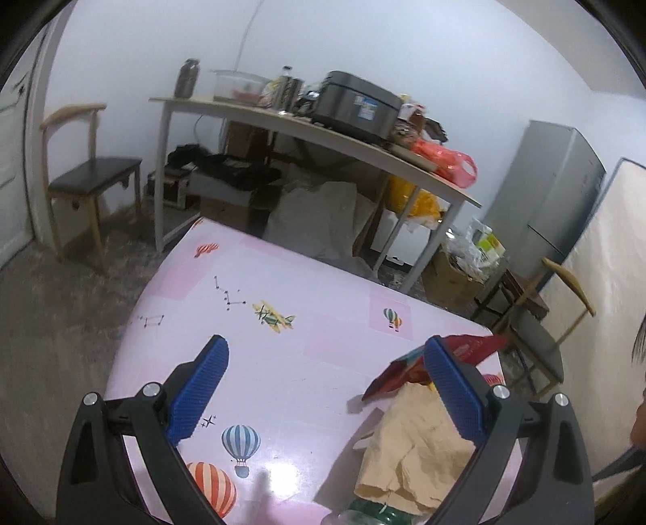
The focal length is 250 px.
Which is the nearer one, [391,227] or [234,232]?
[234,232]

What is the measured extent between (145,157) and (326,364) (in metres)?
1.654

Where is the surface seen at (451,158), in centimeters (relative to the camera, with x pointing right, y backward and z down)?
(48.9, -78.5, -43.3)

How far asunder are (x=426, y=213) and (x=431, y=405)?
5.326 feet

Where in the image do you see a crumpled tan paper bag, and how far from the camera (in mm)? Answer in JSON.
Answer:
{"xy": [416, 452], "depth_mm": 181}

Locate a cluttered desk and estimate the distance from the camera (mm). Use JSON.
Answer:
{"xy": [283, 121], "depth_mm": 646}

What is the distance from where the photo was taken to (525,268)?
1398 mm

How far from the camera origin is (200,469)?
0.546ft

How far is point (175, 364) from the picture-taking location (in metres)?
0.252

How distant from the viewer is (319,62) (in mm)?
1444

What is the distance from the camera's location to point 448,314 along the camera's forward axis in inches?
21.64

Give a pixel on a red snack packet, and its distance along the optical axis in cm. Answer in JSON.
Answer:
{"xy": [404, 370], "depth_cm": 25.4}

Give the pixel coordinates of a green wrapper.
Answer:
(376, 515)

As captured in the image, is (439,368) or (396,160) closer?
(439,368)

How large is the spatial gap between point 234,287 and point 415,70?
2.042 meters

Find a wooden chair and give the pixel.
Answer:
[89,170]

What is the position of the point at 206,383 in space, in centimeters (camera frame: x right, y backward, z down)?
(-4.6, -8.4, 4.5)

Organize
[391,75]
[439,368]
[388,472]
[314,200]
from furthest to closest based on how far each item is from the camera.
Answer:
[391,75] → [314,200] → [388,472] → [439,368]

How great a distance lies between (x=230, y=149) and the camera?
4.564ft

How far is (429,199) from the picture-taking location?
1.563 meters

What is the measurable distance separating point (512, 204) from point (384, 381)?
78.39 inches

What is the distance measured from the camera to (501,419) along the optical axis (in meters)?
0.050

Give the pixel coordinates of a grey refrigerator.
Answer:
(553, 186)
